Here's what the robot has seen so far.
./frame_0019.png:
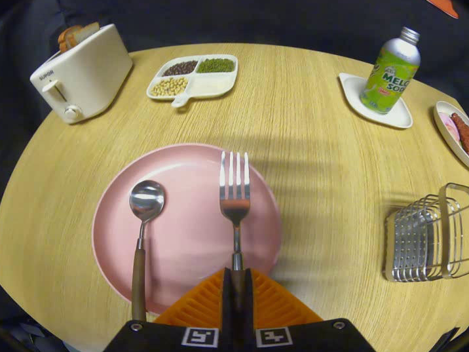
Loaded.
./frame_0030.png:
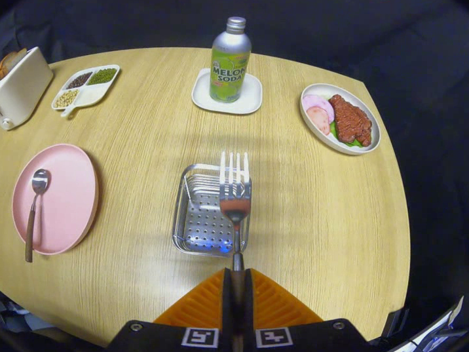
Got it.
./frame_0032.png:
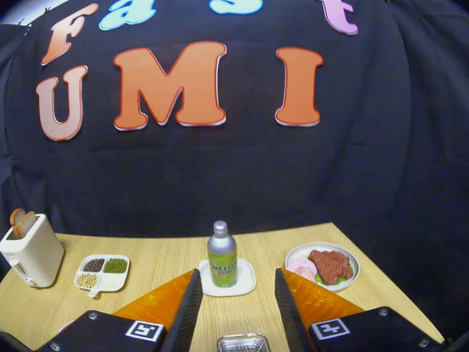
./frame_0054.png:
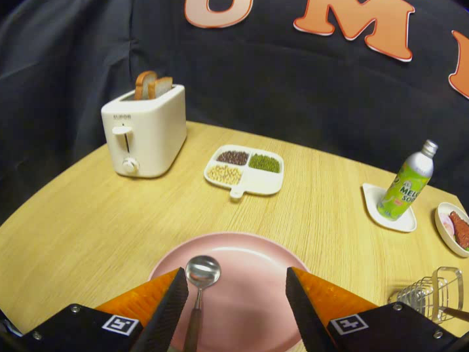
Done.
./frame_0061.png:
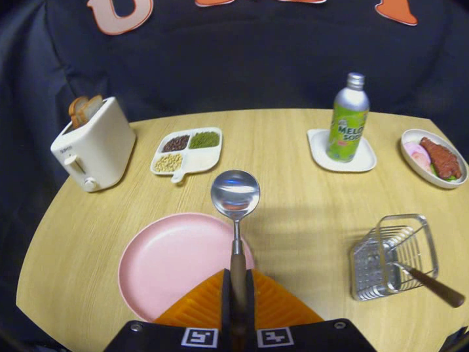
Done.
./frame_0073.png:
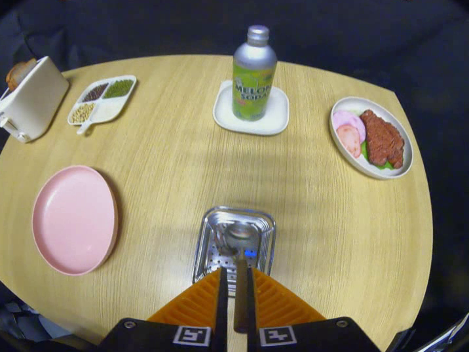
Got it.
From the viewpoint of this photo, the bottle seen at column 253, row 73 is 26.8 cm away.
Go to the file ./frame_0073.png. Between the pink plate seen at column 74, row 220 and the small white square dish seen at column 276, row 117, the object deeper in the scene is the small white square dish.
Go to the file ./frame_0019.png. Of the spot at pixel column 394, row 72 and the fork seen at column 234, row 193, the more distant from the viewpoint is the spot at pixel column 394, row 72.
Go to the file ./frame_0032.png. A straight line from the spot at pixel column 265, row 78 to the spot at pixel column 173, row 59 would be 30.3 cm long.
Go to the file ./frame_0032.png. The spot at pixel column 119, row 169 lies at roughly 69.6 cm from the camera.
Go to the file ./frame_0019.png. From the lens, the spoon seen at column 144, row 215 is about 22.6 cm away.
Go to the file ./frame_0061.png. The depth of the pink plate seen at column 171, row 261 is 29.9 cm.
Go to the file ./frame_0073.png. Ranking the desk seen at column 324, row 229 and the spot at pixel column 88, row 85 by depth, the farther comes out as the spot at pixel column 88, row 85.
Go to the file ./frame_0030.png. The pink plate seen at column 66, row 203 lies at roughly 28.1 cm from the camera.
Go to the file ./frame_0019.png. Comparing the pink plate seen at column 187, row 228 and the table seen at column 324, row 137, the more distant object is the table.
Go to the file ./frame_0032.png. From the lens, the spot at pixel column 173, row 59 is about 56.6 cm away.
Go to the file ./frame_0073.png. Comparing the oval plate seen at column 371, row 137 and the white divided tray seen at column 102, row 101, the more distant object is the white divided tray.
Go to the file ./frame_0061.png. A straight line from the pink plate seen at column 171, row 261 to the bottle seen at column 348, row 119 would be 39.8 cm long.
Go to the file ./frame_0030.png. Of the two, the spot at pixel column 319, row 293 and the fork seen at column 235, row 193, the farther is the spot at pixel column 319, row 293.
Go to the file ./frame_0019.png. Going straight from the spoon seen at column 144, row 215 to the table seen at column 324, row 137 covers 26.9 cm.
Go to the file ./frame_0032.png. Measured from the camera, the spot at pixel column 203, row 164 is 70.8 cm away.
